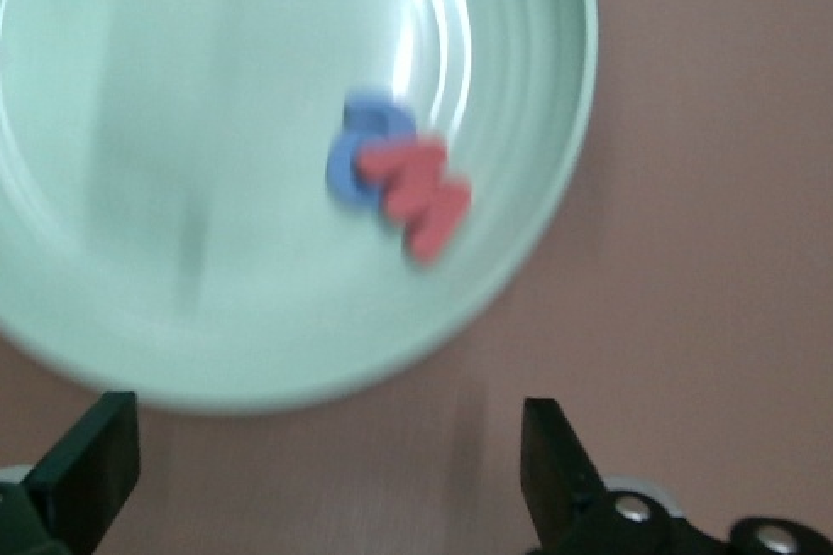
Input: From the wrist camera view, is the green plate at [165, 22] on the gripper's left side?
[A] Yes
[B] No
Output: A
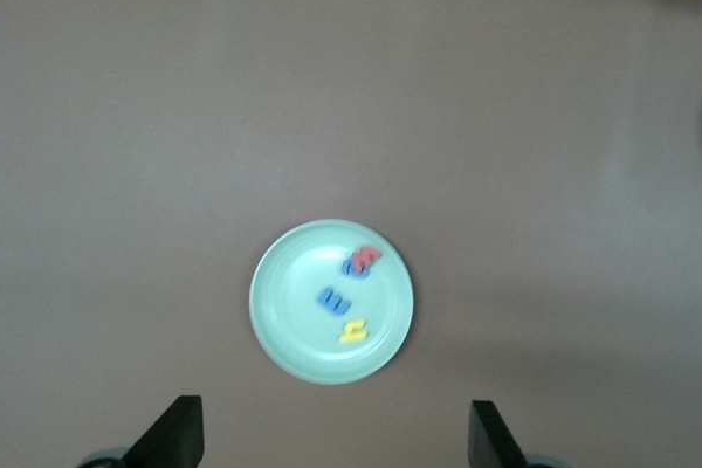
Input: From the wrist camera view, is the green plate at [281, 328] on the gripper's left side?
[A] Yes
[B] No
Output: A
